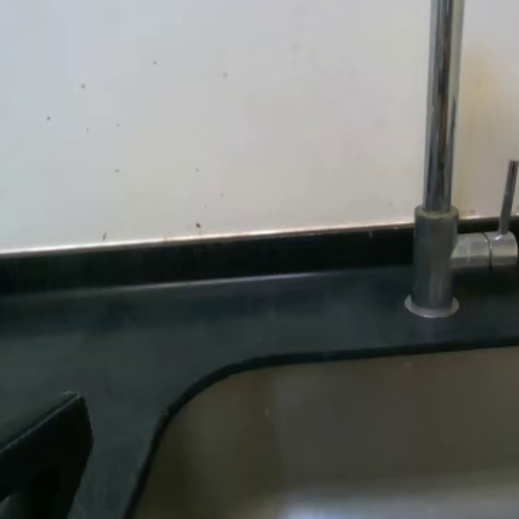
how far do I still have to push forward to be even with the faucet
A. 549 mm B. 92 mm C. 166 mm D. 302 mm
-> D. 302 mm
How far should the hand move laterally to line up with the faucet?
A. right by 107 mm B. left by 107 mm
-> A. right by 107 mm
